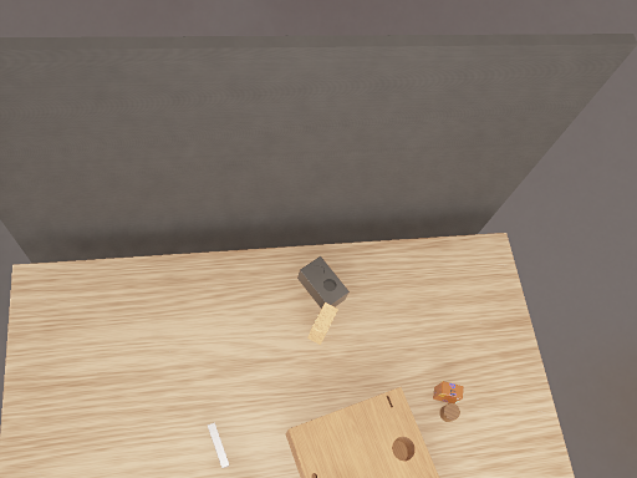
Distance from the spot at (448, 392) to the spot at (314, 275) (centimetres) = 32.5
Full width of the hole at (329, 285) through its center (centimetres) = 2.5
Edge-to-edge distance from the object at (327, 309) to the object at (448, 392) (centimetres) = 22.6
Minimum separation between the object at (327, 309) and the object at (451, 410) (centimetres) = 25.1
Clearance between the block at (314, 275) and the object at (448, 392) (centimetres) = 23.5
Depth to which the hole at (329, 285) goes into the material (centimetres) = 1.3
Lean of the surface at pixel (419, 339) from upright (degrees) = 90
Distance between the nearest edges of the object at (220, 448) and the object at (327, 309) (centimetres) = 22.8
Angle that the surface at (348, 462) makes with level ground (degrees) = 0
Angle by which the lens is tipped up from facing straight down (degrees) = 26
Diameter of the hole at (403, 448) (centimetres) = 4.0
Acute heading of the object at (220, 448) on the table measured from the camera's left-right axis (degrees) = 67
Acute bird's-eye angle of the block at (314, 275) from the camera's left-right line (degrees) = 52
